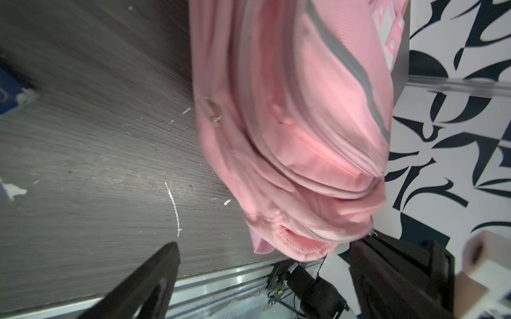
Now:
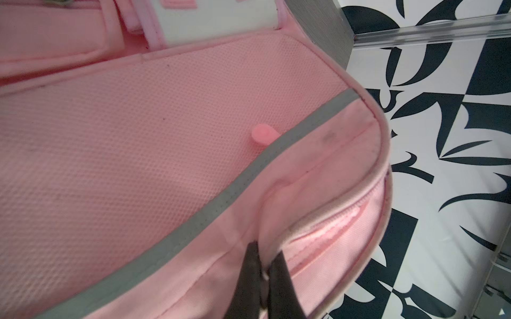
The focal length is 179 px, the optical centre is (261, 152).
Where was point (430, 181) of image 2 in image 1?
[464, 205]
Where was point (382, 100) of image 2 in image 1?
[425, 131]
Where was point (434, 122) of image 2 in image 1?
[472, 157]
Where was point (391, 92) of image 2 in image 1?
[434, 126]
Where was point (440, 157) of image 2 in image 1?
[475, 186]
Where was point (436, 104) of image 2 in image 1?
[474, 143]
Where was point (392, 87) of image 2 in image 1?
[435, 123]
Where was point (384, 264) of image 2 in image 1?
hidden
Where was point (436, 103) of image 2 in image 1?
[474, 142]
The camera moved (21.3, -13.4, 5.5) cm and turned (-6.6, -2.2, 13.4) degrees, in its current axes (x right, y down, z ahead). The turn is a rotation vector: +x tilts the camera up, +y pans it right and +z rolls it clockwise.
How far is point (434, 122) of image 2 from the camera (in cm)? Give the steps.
In image 1: (472, 157)
Lens distortion: small
Corrected for the turn = (472, 157) rotated by (6.6, 2.2, -13.4) degrees = (486, 83)
Disparity in x = 486 − 434 = 52 px
Pixels from centre = 486 − 261 = 225 px
Depth = (focal length × move right − pixels from centre × move ahead) / disparity = (179 × 21.3 − 225 × 5.5) / 52 = (3812.7 − 1237.5) / 52 = 2575.2 / 52 = 49.5 cm
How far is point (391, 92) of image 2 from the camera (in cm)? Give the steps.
In image 1: (434, 126)
Lens distortion: small
Corrected for the turn = (434, 126) rotated by (6.6, 2.2, -13.4) degrees = (441, 59)
Disparity in x = 441 − 391 = 50 px
Pixels from centre = 441 − 261 = 180 px
Depth = (focal length × move right − pixels from centre × move ahead) / disparity = (179 × 21.3 − 180 × 5.5) / 50 = (3812.7 − 990) / 50 = 2822.7 / 50 = 56.5 cm
